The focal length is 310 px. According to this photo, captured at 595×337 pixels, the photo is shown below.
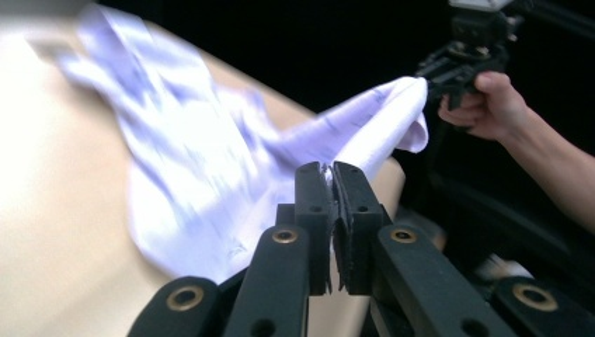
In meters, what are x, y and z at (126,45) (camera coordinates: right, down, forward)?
(-0.230, -0.166, 0.407)

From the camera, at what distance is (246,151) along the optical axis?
1.262ft

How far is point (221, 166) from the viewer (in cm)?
35.0

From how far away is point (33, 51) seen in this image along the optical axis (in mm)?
380

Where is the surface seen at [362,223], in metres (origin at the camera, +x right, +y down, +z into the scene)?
(0.017, 0.014, 0.079)

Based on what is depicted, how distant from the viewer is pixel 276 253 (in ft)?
0.216

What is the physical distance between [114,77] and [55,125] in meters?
0.114

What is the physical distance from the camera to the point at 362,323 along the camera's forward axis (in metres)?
0.275

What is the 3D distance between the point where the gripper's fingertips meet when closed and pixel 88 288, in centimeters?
18.6

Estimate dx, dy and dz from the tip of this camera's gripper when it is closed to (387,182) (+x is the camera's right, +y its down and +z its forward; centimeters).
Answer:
(12.6, 1.5, 35.2)

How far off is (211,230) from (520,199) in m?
0.447

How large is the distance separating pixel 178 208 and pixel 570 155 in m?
0.461

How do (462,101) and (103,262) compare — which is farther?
(462,101)

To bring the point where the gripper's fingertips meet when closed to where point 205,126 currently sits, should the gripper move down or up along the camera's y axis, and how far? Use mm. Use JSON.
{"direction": "up", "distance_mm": 61}

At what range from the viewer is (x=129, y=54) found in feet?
1.346

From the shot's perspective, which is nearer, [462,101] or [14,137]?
[14,137]

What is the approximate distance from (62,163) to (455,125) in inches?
16.84

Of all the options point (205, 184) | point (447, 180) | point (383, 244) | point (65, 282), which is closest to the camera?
point (383, 244)

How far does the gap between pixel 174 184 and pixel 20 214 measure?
11.6 cm

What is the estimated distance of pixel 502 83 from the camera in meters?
0.330

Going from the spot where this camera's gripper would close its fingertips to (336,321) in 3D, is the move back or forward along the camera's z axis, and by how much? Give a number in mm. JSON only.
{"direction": "forward", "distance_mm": 143}

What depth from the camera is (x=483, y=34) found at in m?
0.323

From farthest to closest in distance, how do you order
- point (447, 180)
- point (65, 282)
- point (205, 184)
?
point (447, 180)
point (205, 184)
point (65, 282)

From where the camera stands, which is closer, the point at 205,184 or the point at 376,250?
the point at 376,250

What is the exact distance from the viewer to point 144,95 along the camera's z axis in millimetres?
389

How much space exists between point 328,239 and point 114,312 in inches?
7.34

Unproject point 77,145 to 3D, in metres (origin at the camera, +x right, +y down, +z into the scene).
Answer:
(-0.211, -0.022, 0.290)
